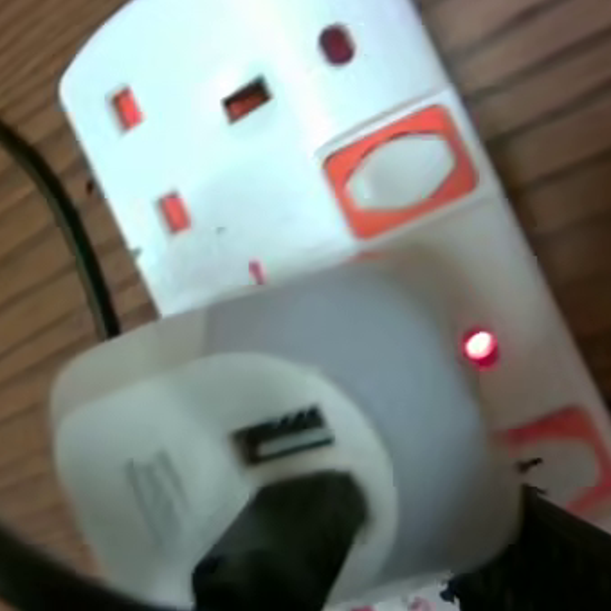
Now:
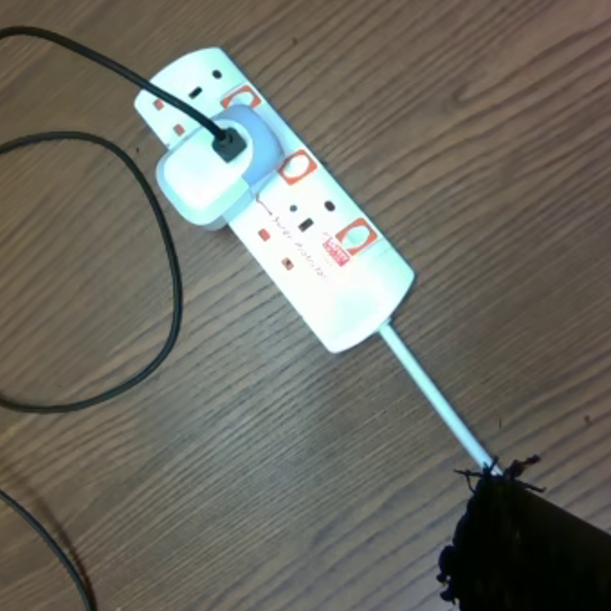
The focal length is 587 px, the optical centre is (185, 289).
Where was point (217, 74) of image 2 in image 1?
[337, 46]
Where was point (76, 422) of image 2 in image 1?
out of view
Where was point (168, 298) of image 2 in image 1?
hidden
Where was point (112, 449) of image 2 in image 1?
out of view
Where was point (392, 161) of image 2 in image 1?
out of view
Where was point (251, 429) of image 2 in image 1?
out of view
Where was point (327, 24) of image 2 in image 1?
out of view
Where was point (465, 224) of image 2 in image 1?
out of view
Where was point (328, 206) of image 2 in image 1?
out of view
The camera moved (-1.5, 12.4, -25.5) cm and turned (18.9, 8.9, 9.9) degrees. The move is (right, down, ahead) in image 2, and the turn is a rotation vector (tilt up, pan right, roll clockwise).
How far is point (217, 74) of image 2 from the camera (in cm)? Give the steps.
Same point in image 1: (337, 46)
Lens distortion: small
Without the rotation = (337, 46) rotated by (-18.9, -8.9, -9.9) degrees = (211, 242)
Parallax in y = 242 - 74 = 168 px
Pixels from centre = 242 - 289 = -47 px
Depth = (focal length * move down - pixels from centre * move ahead) / parallax = (587 * 12.4 - (-47) * (-25.5)) / 168 = (7278.8 - 1198.5) / 168 = 6080.3 / 168 = 36.2 cm
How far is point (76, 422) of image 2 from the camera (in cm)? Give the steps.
Same point in image 1: out of view, so can't triangulate
Depth ≈ 40.2 cm
